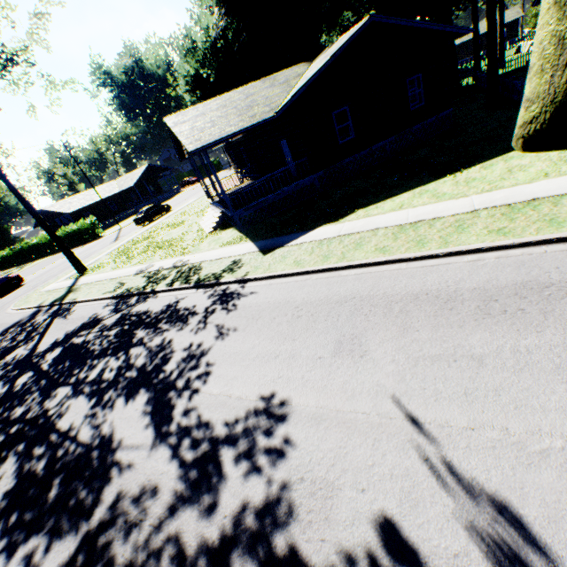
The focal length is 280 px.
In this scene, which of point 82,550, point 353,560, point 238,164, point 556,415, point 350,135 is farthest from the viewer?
point 238,164

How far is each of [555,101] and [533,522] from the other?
468 inches

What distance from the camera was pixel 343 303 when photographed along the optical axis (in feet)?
22.3

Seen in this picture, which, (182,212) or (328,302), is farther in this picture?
(182,212)

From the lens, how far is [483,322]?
4891 mm

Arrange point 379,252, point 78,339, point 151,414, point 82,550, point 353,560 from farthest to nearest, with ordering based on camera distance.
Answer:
point 78,339 → point 379,252 → point 151,414 → point 82,550 → point 353,560

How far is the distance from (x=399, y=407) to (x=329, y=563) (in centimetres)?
204

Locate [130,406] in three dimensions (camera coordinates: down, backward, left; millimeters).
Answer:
(2796, -6461, 3483)

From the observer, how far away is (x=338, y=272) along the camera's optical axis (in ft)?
26.6

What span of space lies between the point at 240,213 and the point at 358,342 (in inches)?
448

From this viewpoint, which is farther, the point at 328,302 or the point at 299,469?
the point at 328,302

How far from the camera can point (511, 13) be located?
2499 inches

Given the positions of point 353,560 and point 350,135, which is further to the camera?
point 350,135

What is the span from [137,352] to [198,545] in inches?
234

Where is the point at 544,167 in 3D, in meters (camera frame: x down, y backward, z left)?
(-3.59, -8.81, -8.11)

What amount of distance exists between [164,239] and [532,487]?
22714 mm

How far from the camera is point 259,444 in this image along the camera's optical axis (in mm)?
4504

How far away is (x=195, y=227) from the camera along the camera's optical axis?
21266 mm

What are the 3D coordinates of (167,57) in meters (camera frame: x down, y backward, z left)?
(-62.08, -77.75, 31.71)

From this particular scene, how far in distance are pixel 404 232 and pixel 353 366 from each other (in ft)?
16.5

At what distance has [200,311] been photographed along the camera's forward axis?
363 inches

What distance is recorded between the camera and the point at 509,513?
2.86 meters

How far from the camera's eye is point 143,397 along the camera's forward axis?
657 cm
